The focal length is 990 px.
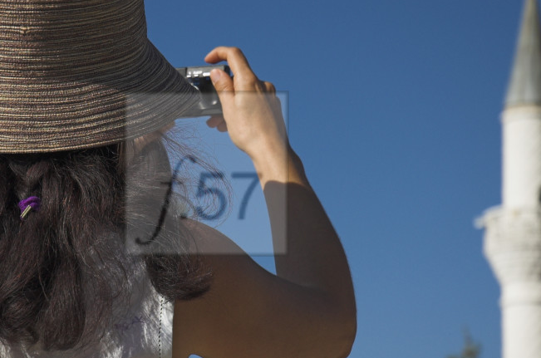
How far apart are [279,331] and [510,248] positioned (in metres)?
23.5

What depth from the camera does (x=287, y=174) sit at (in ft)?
3.82

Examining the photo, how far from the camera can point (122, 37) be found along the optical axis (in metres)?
1.12

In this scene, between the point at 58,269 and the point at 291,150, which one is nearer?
the point at 58,269

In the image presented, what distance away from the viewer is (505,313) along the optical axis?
931 inches

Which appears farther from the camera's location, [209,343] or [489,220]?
[489,220]

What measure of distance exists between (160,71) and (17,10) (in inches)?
7.1

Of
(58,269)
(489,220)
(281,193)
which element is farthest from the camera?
(489,220)

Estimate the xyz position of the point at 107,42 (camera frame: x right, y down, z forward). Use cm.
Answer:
(-18, -15, 111)

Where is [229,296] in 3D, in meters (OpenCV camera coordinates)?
(-0.04, 0.12, 1.00)

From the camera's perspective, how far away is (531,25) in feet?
87.1

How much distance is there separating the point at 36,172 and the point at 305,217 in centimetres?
31

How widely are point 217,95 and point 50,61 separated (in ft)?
0.85

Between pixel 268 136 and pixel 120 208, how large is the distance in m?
0.24

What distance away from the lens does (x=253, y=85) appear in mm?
1213

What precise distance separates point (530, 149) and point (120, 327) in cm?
2499

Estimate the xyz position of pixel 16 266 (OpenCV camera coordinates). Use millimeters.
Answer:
(-253, 87, 968)

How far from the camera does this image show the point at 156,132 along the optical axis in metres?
1.11

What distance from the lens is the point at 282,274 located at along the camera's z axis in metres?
1.11

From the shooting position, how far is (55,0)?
3.53 feet

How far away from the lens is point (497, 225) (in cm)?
2408

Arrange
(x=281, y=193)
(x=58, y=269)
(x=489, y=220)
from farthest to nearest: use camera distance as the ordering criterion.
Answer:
(x=489, y=220) > (x=281, y=193) > (x=58, y=269)

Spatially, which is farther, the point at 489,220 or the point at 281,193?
the point at 489,220
